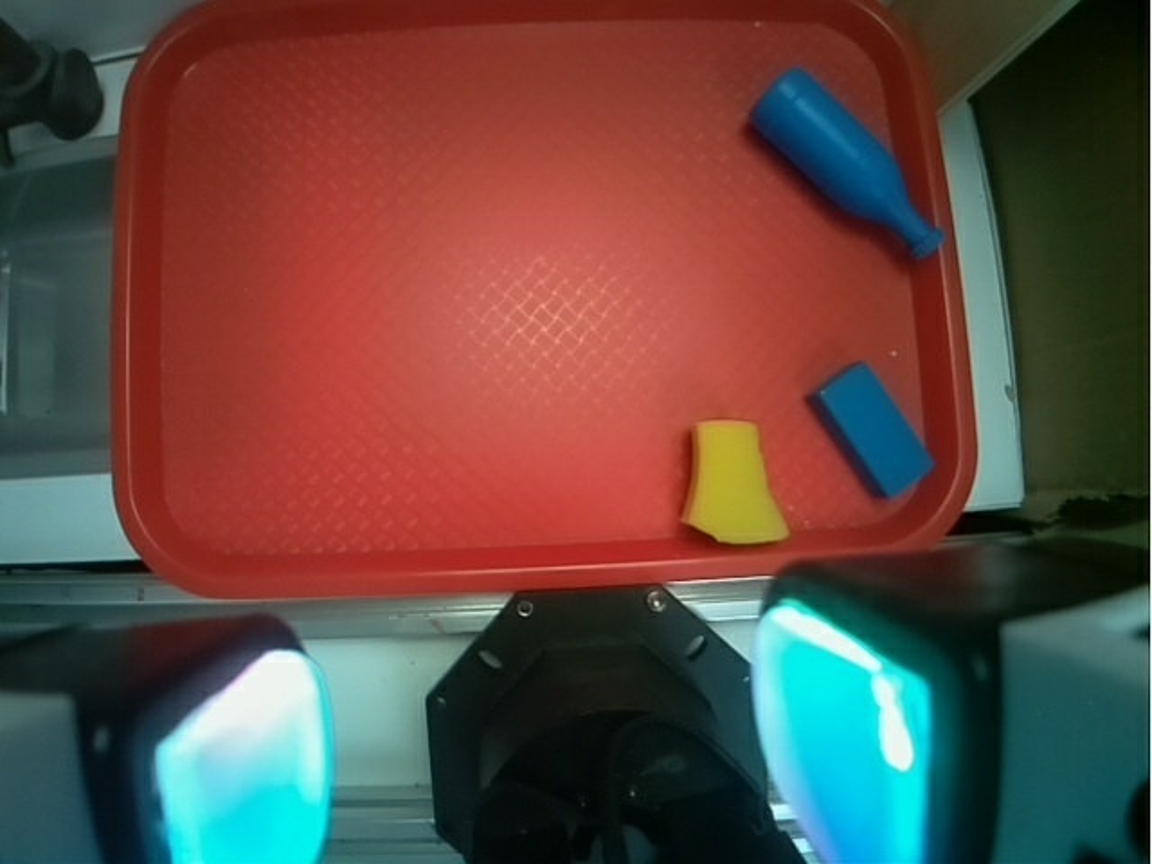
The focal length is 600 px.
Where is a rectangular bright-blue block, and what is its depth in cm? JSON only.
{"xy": [854, 404], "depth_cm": 28.2}
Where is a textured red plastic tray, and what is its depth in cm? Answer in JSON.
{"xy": [454, 256], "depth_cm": 29.4}
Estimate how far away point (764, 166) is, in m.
0.297
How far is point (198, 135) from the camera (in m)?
0.293
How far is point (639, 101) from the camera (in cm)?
29.8
